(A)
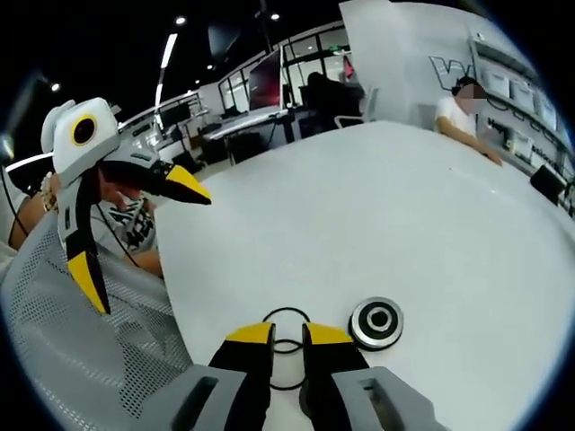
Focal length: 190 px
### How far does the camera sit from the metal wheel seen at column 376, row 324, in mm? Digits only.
115

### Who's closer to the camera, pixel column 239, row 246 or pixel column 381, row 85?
pixel column 239, row 246

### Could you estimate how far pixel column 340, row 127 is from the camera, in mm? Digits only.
1596

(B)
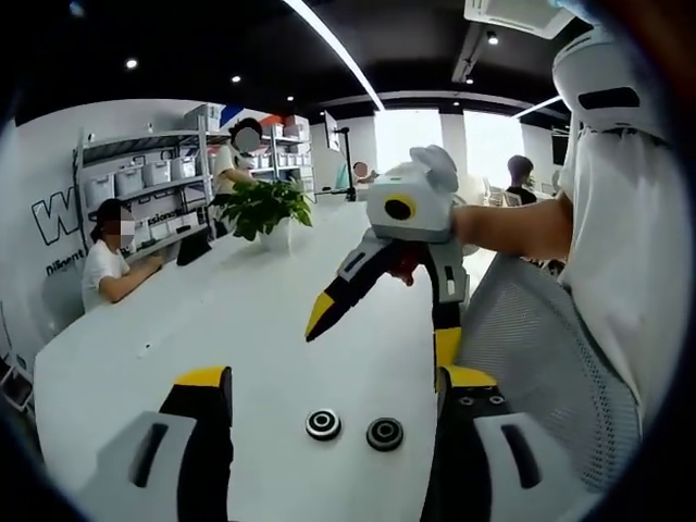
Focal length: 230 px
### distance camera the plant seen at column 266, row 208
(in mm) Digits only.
816

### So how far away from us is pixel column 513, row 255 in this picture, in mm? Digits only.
263

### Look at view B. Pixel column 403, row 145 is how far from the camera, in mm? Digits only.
5031

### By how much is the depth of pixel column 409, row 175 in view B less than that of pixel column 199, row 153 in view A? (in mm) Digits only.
3192

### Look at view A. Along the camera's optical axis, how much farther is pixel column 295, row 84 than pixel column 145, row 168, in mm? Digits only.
2864

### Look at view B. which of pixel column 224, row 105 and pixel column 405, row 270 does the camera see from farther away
pixel column 224, row 105

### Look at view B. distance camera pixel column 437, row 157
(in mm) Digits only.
167

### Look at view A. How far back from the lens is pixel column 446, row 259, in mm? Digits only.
162

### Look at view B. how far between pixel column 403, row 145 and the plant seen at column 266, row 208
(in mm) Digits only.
5329

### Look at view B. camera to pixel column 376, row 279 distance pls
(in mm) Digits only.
233

